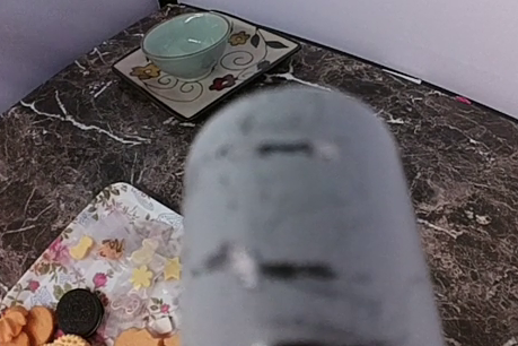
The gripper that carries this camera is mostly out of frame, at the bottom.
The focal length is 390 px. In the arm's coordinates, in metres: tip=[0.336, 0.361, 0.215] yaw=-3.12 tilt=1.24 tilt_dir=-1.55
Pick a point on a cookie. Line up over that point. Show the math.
Cookie: at (79, 311)
Where the gripper would land: below the picture
Offset right in the picture ≈ -0.197 m
Offset up in the picture ≈ 0.061 m
Picture right, in the arm's axes = (cos(yaw), sin(yaw)) = (cos(-3.12), sin(-3.12)) = (-1.000, -0.022)
Picture up, in the arm's axes = (-sin(yaw), cos(yaw)) = (0.022, -1.000)
Move = offset right · picture right + offset up · picture up = -0.197 · (-1.000, -0.022) + 0.061 · (0.022, -1.000) = (0.198, -0.057) m
Target = tip + move = (0.336, 0.361) + (0.198, -0.057) = (0.534, 0.304) m
Distance to move = √(0.198² + (-0.057)²) = 0.206 m
Lined up to begin with (within 0.02 m)? 0.206 ≥ 0.02, so no
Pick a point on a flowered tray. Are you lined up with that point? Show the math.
Flowered tray: at (122, 213)
Where the gripper would land: below the picture
Offset right in the picture ≈ -0.190 m
Offset up in the picture ≈ 0.175 m
Picture right, in the arm's axes = (cos(yaw), sin(yaw)) = (cos(-3.12), sin(-3.12)) = (-1.000, -0.022)
Picture up, in the arm's axes = (-sin(yaw), cos(yaw)) = (0.022, -1.000)
Move = offset right · picture right + offset up · picture up = -0.190 · (-1.000, -0.022) + 0.175 · (0.022, -1.000) = (0.194, -0.171) m
Target = tip + move = (0.336, 0.361) + (0.194, -0.171) = (0.530, 0.190) m
Distance to move = √(0.194² + (-0.171)²) = 0.259 m
Lined up (within 0.02 m)? 0.259 ≥ 0.02, so no
